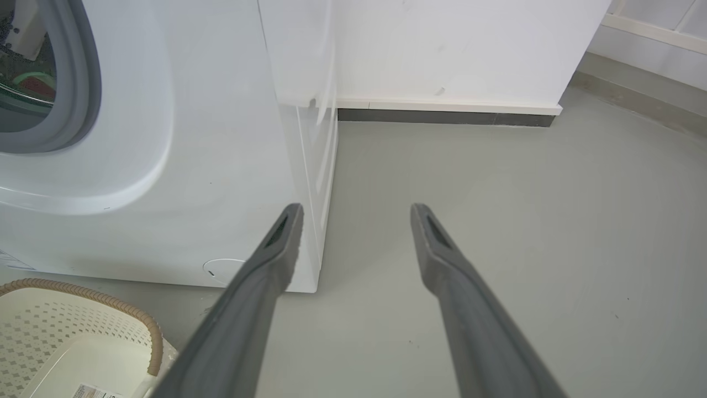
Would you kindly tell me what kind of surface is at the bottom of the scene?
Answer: A smooth grey floor
From the camera, how far is the point at (73, 50)? Use centimetres.
Answer: 19.8 centimetres
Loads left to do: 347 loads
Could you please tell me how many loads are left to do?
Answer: There are 347 loads left to do.
Assess if the dark base strip at pixel (441, 118) is at a larger distance from the camera than the white wall at pixel (453, 50).
Answer: Yes
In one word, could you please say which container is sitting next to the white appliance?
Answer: Basket
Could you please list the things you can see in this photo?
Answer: I can see a white front-loading machine with a round door, a cream basket, a grey floor, white walls and two gripper fingers.
Depth to the point at pixel (651, 31), please. Use centimetres.
Answer: 96.5 centimetres
